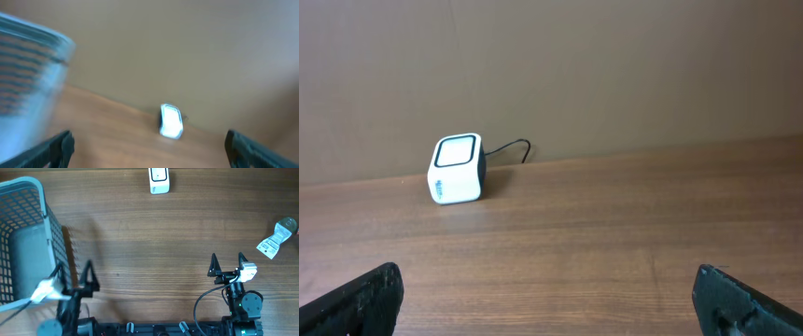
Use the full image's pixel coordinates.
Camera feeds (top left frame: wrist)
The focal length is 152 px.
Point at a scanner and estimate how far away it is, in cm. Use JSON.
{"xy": [171, 121], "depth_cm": 63.9}
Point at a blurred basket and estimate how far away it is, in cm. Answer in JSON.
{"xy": [28, 70], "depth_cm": 35.7}
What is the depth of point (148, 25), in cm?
61.6
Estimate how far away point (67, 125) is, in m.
0.48
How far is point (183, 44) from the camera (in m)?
0.66
